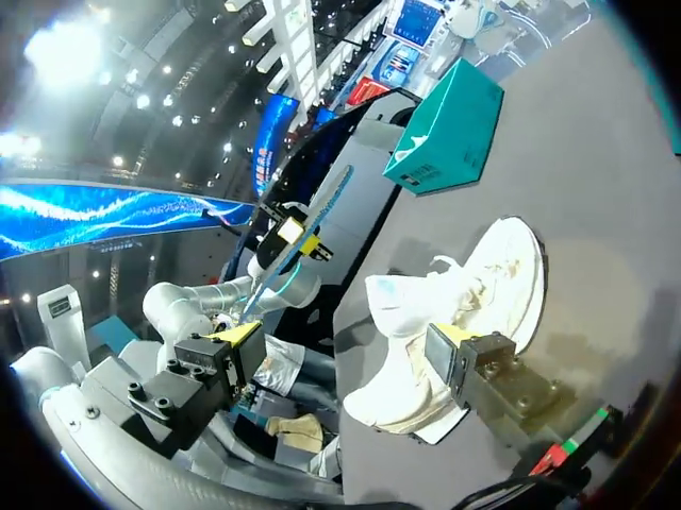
Under 800 cm from the camera, pixel column 208, row 209? True or false?
Answer:
true
I'm wondering how far pixel column 217, row 81 is from pixel column 452, row 423. Roughly is fine.
Answer:
628 cm
How much distance separates the camera from pixel column 497, row 368? Roughly is fine.
Answer:
6 cm
Give me the range from the camera to pixel column 243, row 371. Roughly is fine.
Answer:
8 cm
Could you estimate how far pixel column 217, row 81 is from the camera? Roughly is fine.
Answer:
369 cm
